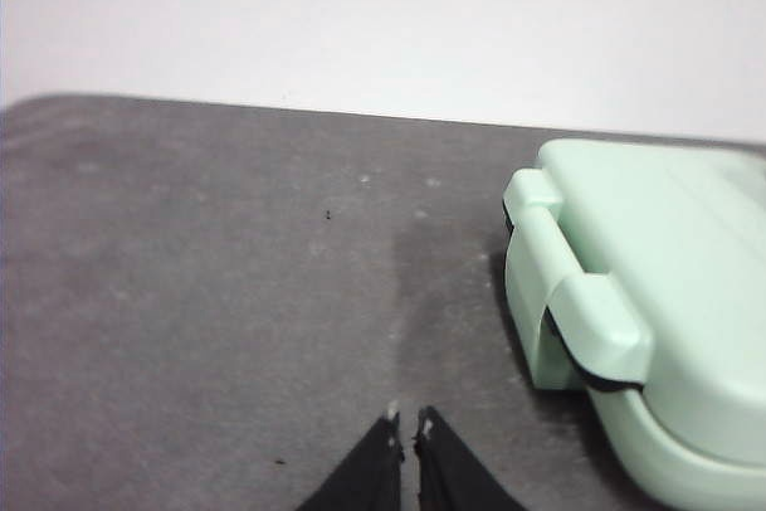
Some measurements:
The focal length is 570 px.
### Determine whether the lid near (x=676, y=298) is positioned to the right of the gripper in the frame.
Yes

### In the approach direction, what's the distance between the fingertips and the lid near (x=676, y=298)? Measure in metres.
About 0.111 m

